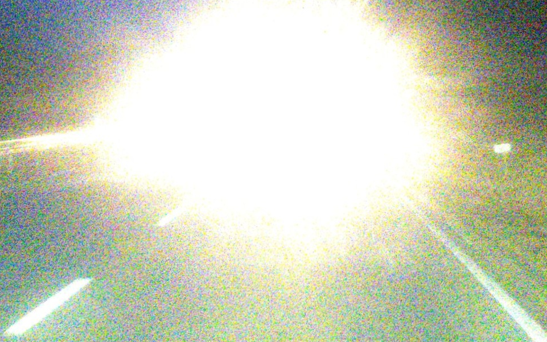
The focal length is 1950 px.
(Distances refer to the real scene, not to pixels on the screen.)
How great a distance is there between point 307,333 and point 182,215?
526 inches

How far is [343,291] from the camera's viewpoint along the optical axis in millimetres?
16243

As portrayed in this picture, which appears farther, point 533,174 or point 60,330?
point 533,174

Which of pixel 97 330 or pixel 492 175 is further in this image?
pixel 492 175

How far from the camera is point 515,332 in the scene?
43.5 ft

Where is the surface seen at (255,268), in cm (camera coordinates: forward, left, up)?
(1872, 17, -93)

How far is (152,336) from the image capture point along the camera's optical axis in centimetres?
1277

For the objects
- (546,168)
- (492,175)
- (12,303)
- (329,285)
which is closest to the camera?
(12,303)

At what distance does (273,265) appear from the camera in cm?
1890

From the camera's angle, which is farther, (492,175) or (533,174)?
(492,175)

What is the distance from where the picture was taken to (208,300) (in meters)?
15.0

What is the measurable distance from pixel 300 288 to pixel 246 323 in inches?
109

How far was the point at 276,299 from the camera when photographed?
15417 mm

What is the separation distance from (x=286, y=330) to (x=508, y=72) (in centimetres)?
5033

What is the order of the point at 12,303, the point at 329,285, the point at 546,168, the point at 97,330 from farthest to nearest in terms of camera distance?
1. the point at 546,168
2. the point at 329,285
3. the point at 12,303
4. the point at 97,330

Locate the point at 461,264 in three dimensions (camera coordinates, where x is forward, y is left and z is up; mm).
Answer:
(18032, -1746, -860)

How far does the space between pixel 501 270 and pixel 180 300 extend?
4.28 metres

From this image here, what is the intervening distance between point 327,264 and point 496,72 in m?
45.3

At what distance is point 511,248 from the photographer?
63.2ft

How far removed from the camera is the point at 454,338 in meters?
12.8

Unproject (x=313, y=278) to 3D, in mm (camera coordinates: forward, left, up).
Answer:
(16983, -353, -928)

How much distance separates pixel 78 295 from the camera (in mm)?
15518

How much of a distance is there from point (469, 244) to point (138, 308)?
7.47 m
